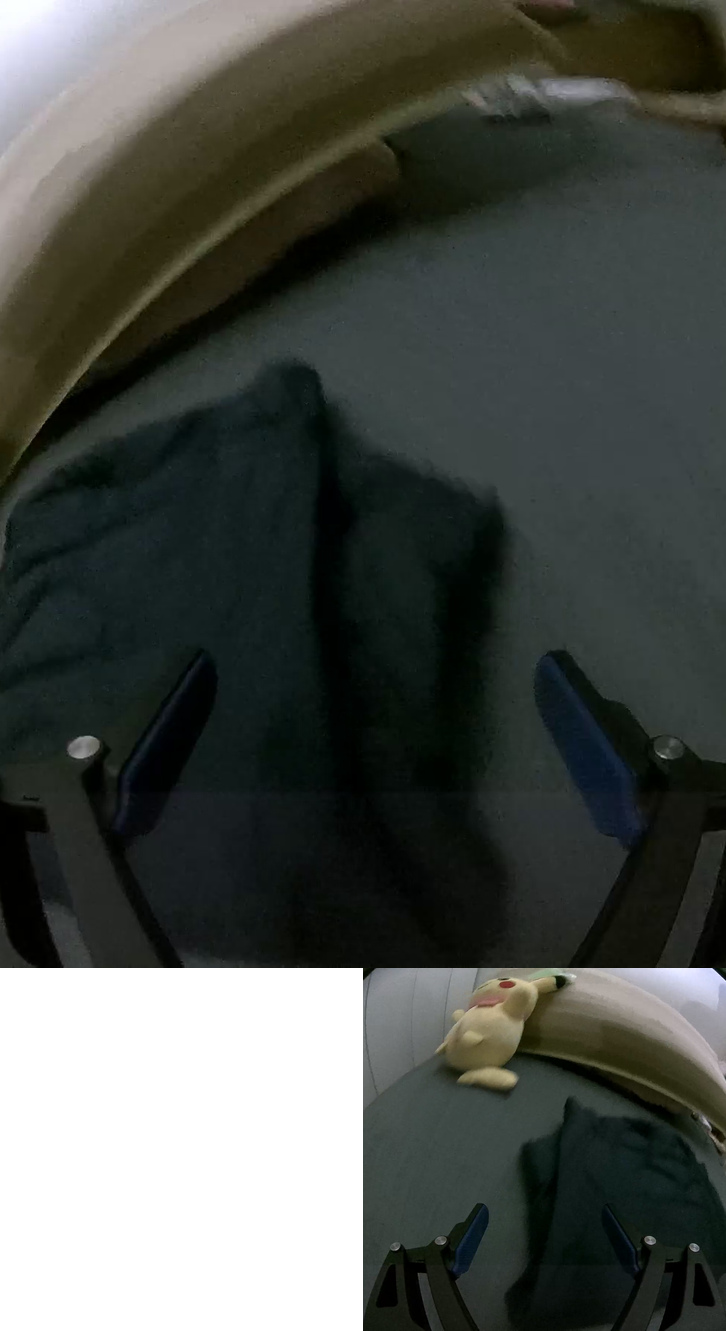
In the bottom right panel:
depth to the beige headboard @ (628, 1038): 370 millimeters
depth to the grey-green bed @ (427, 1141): 233 millimeters
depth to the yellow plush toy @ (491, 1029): 274 millimeters
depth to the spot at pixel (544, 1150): 234 millimeters
